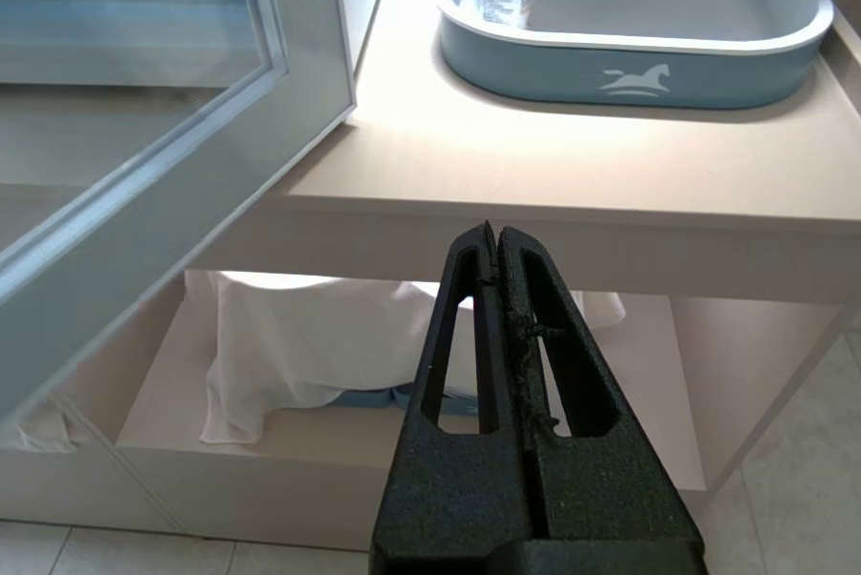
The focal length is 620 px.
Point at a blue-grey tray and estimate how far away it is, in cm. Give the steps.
Pixel: (634, 79)
Opposite edges: (443, 21), (831, 21)
Apparent size = 831 - 443 = 388 px
Real size ≈ 32.2 cm
Depth = focal length × real size / apparent size = 620 × 32.2 / 388 = 51.5 cm
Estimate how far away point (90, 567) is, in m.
1.156
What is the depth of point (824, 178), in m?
0.467
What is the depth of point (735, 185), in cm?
46.1
